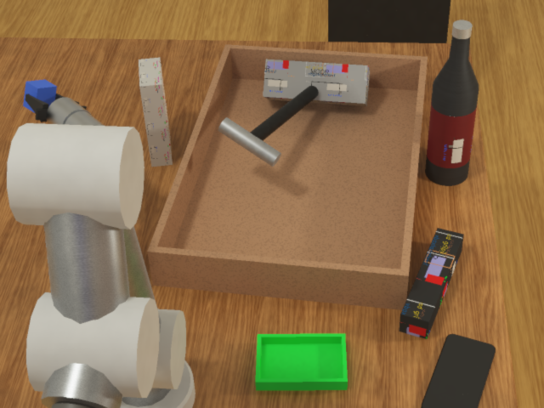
Q1. What's the additional depth of point (503,82) compared with the bottle at (452,113), in meters?
A1. approximately 1.70 m

Q2. What's the additional depth of the block at (40,92) compared with the box at (431,284), in meters?
A2. approximately 0.23 m

Q3. Report the depth value at the hammer at (267,127). Answer in meters.
A3. approximately 1.64 m

Q4. Point (86,223) — depth, in meters?
A4. approximately 0.98 m

Q5. How far is it from the box at (431,284) over to point (287,342), in meters?
A5. approximately 0.24 m

Q6. what depth is point (481,262) at
Answer in meters.
A6. approximately 1.56 m

Q7. Along the viewing direction, how far away is point (287,342), in meters?
A7. approximately 1.44 m

